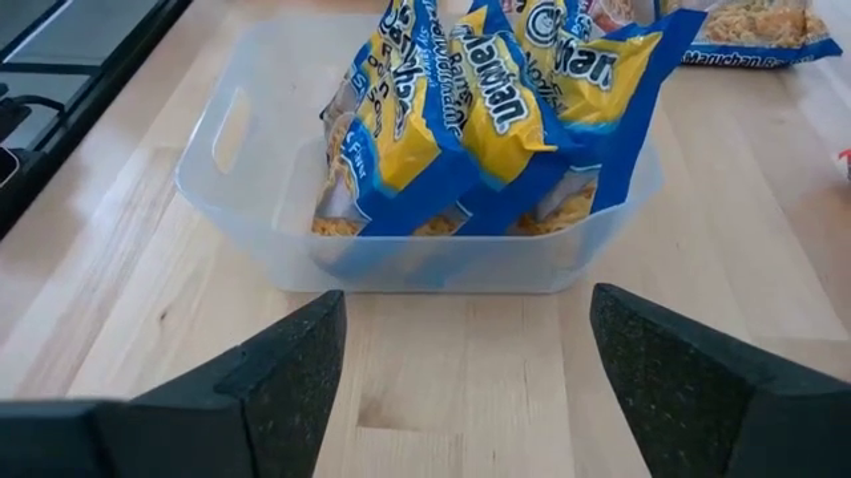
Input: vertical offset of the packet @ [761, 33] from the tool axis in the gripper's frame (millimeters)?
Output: Up by 88 millimeters
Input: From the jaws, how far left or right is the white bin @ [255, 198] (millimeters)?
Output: Left by 115 millimeters
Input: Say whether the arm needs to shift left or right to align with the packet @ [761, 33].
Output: Right
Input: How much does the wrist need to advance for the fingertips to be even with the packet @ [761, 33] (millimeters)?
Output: 263 millimeters
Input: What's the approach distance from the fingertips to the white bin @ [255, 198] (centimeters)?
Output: 16.2 centimeters
